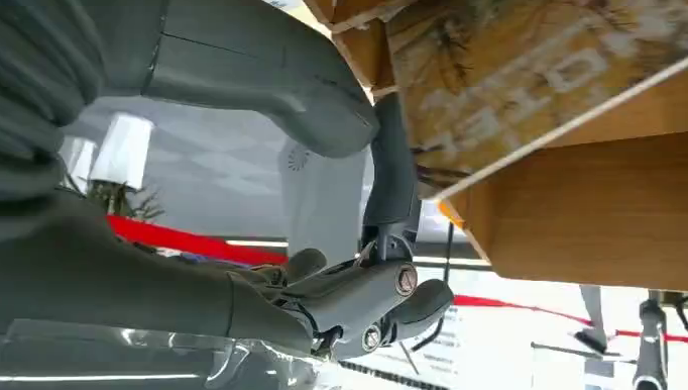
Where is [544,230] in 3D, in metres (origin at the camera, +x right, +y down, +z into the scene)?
(0.089, 0.016, 0.190)

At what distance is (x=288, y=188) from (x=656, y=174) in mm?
1191

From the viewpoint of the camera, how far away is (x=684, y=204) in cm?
15.8

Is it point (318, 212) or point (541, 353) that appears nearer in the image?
point (318, 212)

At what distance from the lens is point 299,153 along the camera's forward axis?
131.6cm

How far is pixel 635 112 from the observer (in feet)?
0.538

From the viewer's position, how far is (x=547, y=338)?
5.453m

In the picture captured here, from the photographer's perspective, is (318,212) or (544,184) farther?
(318,212)

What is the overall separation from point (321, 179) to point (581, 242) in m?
1.083

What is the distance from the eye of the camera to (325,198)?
125.1 cm

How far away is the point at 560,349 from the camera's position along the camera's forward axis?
17.474 ft

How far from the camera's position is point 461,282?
535.6 centimetres

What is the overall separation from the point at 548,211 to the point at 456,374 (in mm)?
5496

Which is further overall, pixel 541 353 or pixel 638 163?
pixel 541 353

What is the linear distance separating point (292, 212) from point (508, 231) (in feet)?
3.645

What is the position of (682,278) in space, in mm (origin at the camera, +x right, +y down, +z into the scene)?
(123, 30, 152)

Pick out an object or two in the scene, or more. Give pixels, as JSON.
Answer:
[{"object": "yellow patterned card", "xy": [549, 63]}]

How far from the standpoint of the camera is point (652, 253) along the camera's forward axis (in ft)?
0.526
